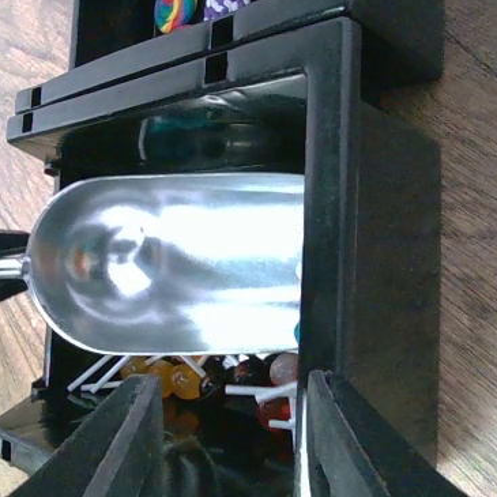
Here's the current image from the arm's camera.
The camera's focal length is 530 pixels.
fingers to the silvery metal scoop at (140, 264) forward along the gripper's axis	8.0 centimetres
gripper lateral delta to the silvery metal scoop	left: 3.0 centimetres
